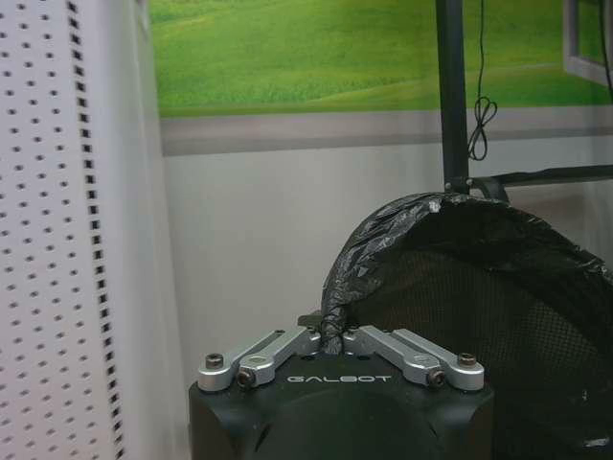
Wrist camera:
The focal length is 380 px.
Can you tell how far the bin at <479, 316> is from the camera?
~11.9 inches
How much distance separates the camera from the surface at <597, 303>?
~10.3 inches
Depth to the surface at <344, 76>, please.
~35.8 inches
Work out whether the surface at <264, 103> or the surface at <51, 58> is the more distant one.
The surface at <264, 103>
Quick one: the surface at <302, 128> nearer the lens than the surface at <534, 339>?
No
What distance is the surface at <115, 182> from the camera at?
~13.8 inches
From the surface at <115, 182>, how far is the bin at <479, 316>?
~13.5 inches
